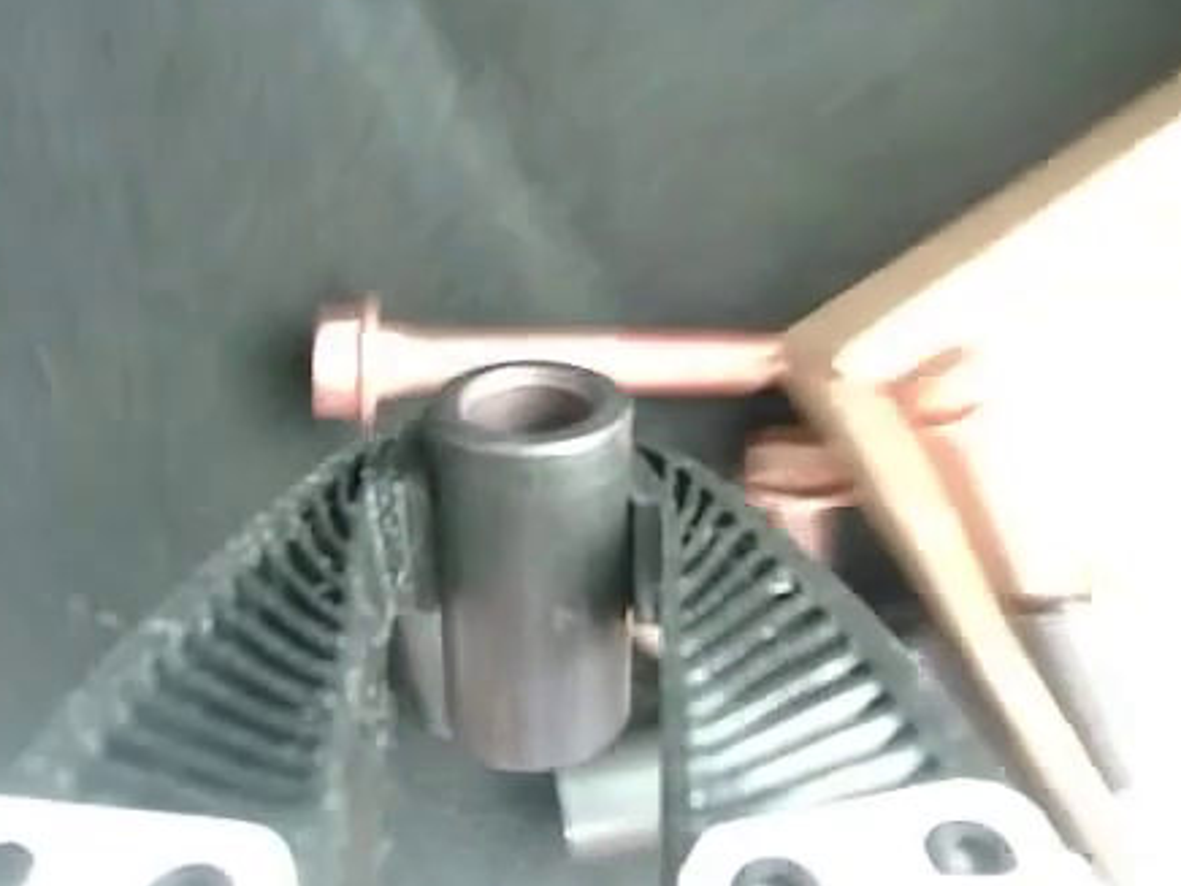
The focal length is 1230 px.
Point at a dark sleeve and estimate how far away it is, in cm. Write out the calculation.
Location: (518, 592)
Edge pixels: (530, 364), (530, 770)
Apparent size = 770 − 364 = 406 px
Actual size ≈ 4.3 cm
Distance = focal length × actual size ÷ apparent size = 1230 × 4.3 ÷ 406 = 13.0 cm
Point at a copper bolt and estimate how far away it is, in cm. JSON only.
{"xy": [689, 361], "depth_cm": 21.5}
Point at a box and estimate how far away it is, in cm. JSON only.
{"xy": [1171, 345], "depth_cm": 23.1}
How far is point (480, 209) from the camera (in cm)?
22.7
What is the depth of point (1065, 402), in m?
0.23
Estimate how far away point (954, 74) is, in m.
0.24
